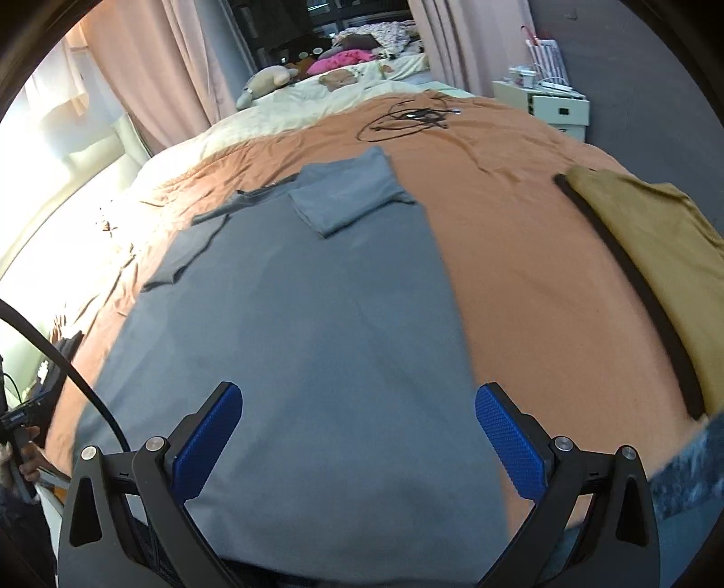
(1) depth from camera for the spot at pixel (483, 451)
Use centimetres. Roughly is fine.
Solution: 19 centimeters.
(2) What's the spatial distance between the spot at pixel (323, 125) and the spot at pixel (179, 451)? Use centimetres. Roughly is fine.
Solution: 97 centimeters.
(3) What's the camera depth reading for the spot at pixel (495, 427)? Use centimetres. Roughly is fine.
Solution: 9 centimeters.
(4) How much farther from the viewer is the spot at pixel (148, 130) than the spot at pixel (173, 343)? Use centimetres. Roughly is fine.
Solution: 85 centimeters.
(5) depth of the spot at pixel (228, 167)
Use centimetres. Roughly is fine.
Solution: 86 centimeters.
